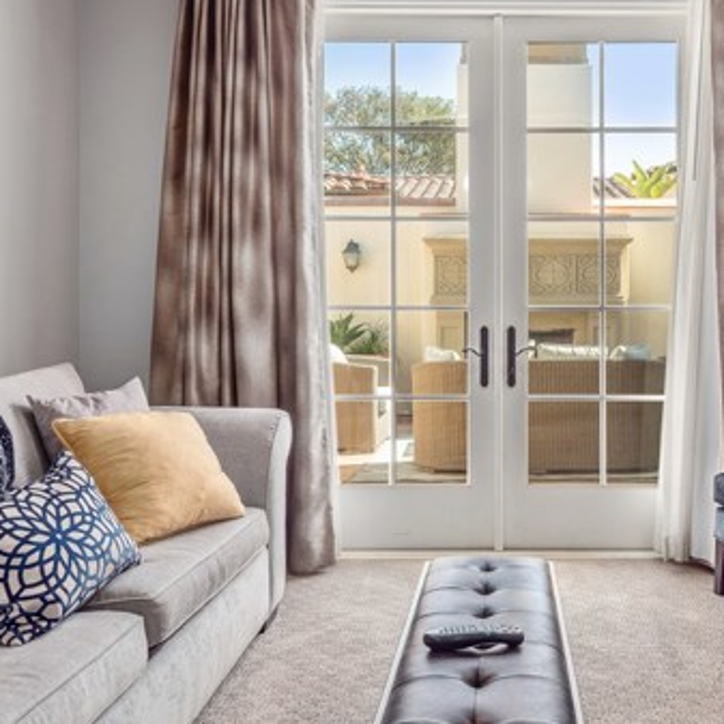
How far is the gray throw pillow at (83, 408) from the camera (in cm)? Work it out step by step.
Opposite edges: (36, 429), (145, 391)
Actual size ≈ 34.1 cm
Size in pixels = √((145 − 36)² + (429 − 391)²) = 115 px
Focal length ≈ 940 px
Depth = focal length × actual size ÷ size in pixels = 940 × 34.1 ÷ 115 = 278.7 cm
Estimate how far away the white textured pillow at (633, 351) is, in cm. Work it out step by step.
Opposite edges: (610, 353), (650, 353)
Actual size ≈ 18.3 cm
Size in pixels = 650 − 610 = 40 px
Depth = focal length × actual size ÷ size in pixels = 940 × 18.3 ÷ 40 = 430.1 cm
